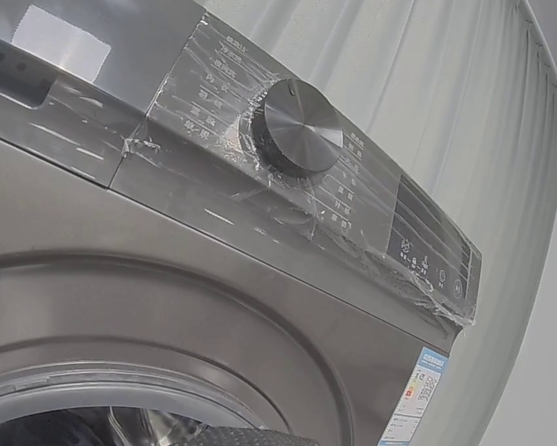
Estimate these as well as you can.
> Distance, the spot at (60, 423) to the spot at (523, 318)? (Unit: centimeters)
242.9 cm
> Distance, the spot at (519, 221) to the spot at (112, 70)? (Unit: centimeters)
209.7 cm
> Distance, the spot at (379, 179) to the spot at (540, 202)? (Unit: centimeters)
226.9 cm
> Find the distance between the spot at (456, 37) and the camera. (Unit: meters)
1.284 m
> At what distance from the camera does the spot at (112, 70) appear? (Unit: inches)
5.9 in
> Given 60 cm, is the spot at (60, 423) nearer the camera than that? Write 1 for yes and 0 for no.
1
